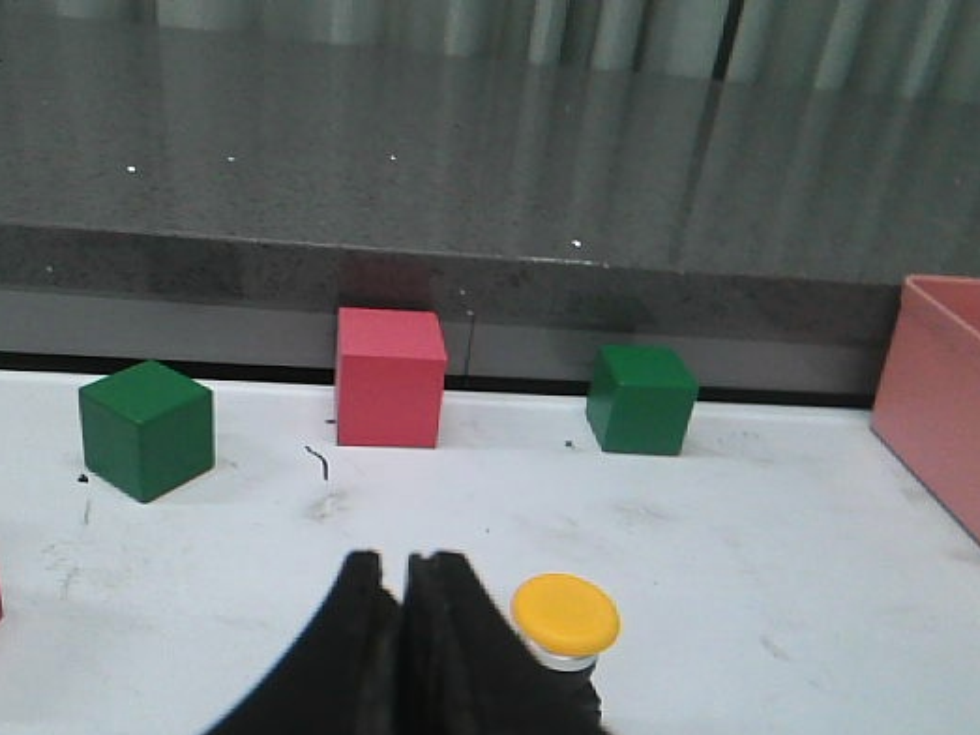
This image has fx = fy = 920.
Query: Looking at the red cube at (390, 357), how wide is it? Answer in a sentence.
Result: I'd estimate 6.0 centimeters.
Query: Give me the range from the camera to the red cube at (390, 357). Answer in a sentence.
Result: The red cube at (390, 357) sits about 50.4 centimeters away.
